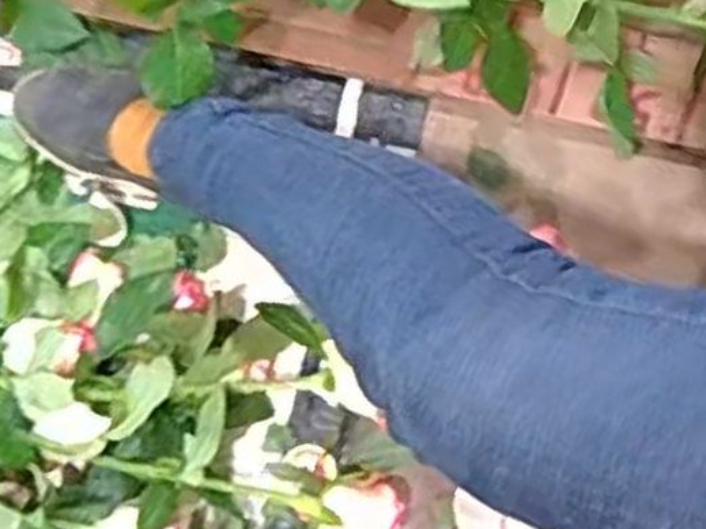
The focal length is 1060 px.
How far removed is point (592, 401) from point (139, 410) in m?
0.417

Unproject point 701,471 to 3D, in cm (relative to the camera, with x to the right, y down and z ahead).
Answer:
(12.8, 7.6, 38.7)

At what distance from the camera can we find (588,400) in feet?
1.274

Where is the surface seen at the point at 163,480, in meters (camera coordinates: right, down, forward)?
(-0.119, 0.139, 0.732)

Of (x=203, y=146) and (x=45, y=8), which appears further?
(x=45, y=8)

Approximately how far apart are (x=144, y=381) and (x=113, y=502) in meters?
0.084

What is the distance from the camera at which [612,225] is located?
0.777m

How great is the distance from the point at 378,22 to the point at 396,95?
2.26 inches

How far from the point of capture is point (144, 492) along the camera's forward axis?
739 millimetres

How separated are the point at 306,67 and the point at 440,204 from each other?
1.215 feet

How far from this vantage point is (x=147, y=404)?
2.407ft

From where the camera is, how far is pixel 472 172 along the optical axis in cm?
80.3

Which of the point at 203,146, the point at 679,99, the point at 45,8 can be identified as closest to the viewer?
the point at 203,146

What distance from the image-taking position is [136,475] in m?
0.744

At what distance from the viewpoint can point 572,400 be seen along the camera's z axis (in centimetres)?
38.9

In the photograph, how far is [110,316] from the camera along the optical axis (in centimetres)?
77.7

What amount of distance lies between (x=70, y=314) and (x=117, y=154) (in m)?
0.125

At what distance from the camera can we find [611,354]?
0.391 m

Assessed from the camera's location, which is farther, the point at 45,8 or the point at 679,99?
the point at 45,8

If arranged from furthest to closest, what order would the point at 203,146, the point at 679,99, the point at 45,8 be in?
the point at 45,8, the point at 679,99, the point at 203,146

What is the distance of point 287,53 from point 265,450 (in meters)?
0.294

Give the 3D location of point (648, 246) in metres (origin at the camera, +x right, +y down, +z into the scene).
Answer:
(0.219, -0.013, 0.770)
